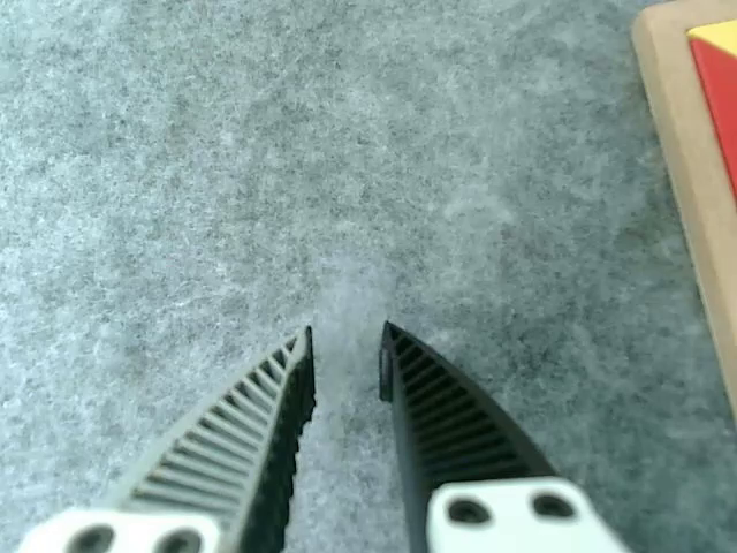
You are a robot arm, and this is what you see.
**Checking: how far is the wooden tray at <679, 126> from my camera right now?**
It's roughly 14 cm from the lens.

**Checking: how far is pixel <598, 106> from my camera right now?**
It's roughly 15 cm from the lens.

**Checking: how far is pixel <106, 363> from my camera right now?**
It's roughly 16 cm from the lens.

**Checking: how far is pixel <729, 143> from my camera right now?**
It's roughly 14 cm from the lens.

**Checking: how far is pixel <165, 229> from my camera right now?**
It's roughly 16 cm from the lens.

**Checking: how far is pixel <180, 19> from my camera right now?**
It's roughly 18 cm from the lens.

